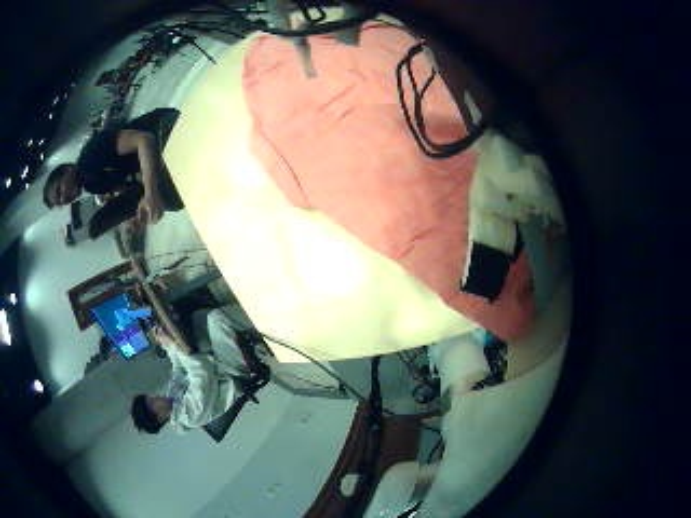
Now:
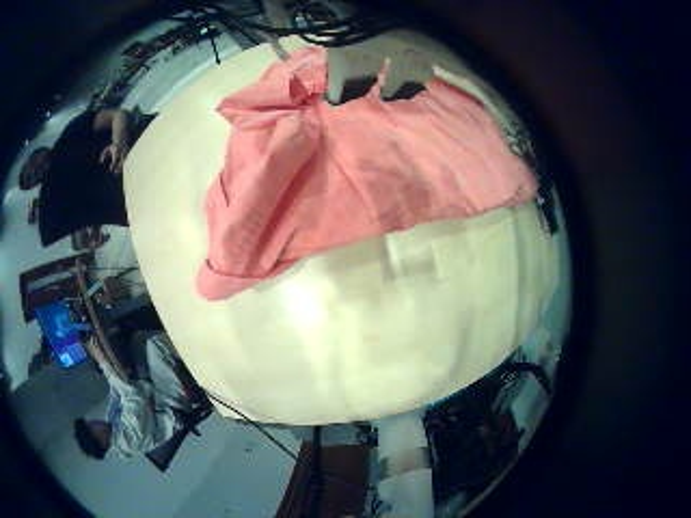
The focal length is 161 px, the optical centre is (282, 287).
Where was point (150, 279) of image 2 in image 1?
[209, 238]
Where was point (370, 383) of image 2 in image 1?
[424, 289]
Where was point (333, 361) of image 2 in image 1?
[384, 265]
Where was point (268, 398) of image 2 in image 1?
[326, 326]
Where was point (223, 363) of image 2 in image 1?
[281, 296]
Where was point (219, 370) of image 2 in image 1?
[278, 305]
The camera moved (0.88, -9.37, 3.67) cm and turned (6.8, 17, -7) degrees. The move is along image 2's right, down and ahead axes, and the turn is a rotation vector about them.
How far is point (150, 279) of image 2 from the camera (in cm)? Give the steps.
Same point in image 1: (209, 238)
Lens distortion: too large to triangulate
Estimated depth ≈ 29.0 cm
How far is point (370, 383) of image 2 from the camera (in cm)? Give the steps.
Same point in image 1: (424, 289)
Lens distortion: too large to triangulate
Estimated depth ≈ 20.0 cm
